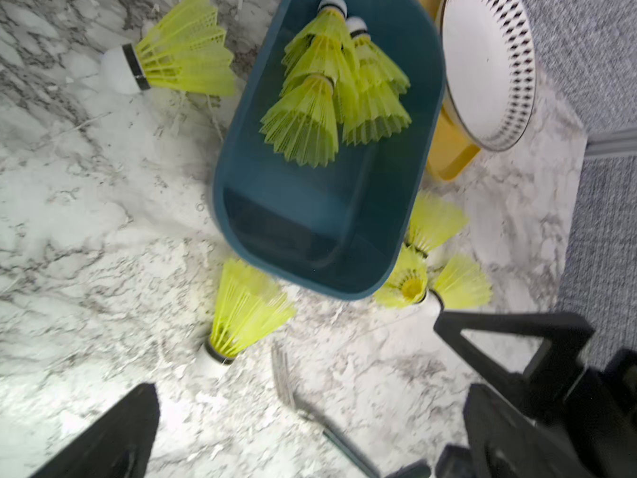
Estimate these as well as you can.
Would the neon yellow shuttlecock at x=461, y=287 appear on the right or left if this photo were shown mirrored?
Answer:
left
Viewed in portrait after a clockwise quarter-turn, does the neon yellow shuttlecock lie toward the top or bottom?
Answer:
bottom
